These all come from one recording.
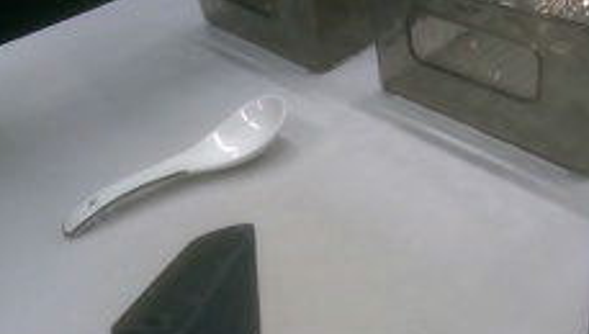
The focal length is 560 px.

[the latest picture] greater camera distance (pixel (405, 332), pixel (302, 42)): Pixel (302, 42).
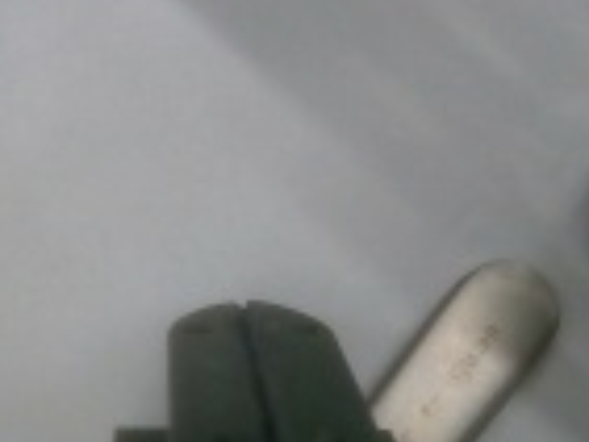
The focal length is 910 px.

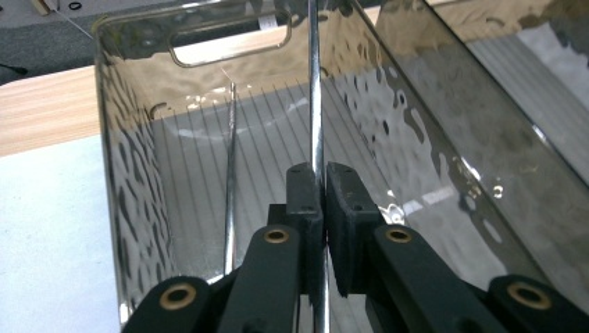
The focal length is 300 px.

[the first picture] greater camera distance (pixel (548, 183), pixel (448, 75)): Pixel (448, 75).
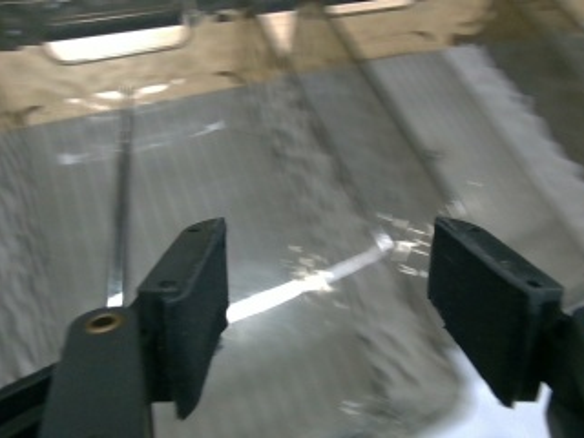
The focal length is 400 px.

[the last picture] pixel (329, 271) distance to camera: 24.3 cm.
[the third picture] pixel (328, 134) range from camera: 22.9 cm.
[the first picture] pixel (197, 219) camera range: 29.6 cm.
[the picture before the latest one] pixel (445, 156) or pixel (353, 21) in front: Pixel (445, 156).
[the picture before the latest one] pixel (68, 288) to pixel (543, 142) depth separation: 2.8 cm.
